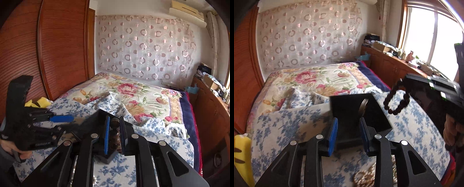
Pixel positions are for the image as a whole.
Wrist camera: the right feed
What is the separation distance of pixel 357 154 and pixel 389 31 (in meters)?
2.264

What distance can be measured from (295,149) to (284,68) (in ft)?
6.843

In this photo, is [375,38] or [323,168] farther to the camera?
[375,38]

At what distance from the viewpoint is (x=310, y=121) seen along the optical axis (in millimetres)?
226

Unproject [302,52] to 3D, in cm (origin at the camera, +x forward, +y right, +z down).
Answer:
(146.8, -96.1, -94.3)

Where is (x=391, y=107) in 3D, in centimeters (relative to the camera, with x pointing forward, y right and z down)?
(30.1, 15.9, 3.4)

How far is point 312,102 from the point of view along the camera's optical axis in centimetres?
63.2

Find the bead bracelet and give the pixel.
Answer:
(397, 100)

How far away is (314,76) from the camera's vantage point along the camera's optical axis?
0.957 meters

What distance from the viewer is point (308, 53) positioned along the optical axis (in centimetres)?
154.9

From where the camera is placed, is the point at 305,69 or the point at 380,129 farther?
the point at 305,69

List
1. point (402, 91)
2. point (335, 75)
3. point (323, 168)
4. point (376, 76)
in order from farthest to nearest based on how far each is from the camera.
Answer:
point (376, 76) > point (335, 75) > point (402, 91) > point (323, 168)

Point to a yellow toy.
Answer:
(241, 157)

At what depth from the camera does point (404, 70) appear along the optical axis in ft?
3.634

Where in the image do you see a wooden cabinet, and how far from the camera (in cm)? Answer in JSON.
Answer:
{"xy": [392, 67], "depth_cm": 132.2}

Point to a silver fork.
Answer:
(363, 107)

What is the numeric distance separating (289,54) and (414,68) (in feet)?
7.594

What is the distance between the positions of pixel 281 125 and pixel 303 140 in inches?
3.49

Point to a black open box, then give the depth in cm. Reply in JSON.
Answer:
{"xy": [349, 106], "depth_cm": 25.1}

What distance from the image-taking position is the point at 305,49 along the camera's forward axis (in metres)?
1.456

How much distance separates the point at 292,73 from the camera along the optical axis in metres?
0.955

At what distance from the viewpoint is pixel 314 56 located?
1.644 m
